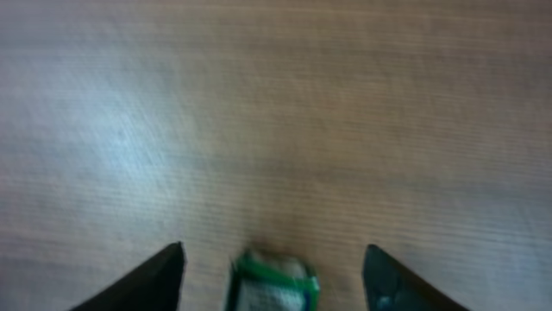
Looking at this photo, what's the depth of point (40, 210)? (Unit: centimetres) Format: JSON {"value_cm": 13.7}
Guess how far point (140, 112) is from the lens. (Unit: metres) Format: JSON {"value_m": 0.140}
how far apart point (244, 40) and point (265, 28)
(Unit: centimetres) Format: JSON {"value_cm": 1.2}
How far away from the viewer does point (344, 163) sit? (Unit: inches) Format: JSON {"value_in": 5.0}
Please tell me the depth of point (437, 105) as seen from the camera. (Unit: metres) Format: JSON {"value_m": 0.128}
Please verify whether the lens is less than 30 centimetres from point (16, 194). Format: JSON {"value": true}
